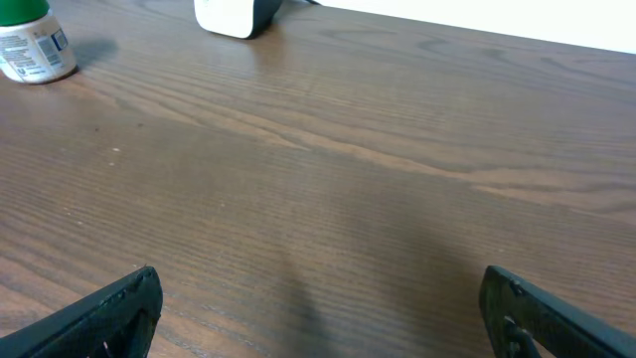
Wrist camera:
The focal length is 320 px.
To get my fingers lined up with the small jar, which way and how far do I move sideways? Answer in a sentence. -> It's 291 mm left.
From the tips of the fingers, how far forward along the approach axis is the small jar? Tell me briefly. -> Around 280 mm to go.
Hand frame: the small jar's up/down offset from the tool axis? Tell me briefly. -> Roughly 50 mm up.
